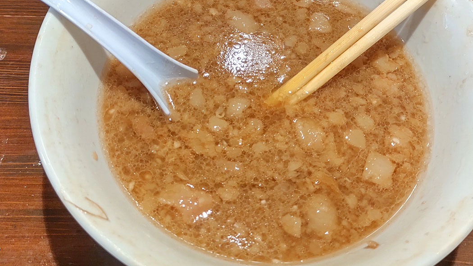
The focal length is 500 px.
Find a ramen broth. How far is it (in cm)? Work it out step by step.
Position in the image: (256, 142)
Opposite edges: (105, 88), (424, 158)
Span in pixels = √((424 − 105)² + (158 − 88)²) = 327 px
True span ≈ 15.5 cm
Depth = focal length × true span ÷ span in pixels = 500 × 15.5 ÷ 327 = 23.7 cm
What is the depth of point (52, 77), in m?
0.197
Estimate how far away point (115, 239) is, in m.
0.175
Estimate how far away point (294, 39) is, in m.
0.263
